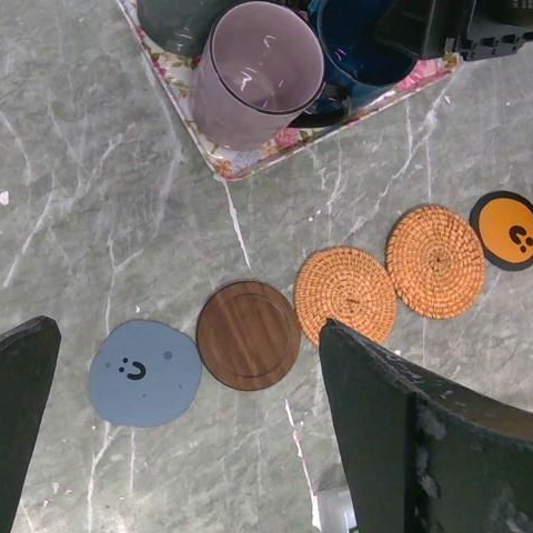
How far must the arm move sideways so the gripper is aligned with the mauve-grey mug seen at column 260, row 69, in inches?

1.9 in to the right

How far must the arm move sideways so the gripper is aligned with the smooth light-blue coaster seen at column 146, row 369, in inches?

1.6 in to the left

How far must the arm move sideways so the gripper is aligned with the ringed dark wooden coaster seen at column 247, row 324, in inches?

1.5 in to the right

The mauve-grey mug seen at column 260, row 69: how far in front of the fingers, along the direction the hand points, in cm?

29.6 cm

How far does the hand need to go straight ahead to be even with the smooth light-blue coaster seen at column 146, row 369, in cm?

9.6 cm

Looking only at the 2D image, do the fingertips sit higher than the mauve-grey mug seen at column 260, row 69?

no

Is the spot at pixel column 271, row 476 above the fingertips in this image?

no

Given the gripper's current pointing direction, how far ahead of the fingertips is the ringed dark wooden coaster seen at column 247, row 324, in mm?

135 mm

